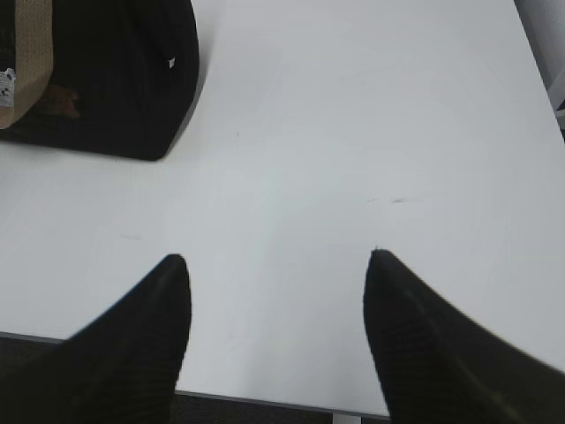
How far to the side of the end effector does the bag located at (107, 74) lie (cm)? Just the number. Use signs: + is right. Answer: -14
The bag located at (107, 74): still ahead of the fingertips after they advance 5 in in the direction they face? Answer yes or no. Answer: Yes.
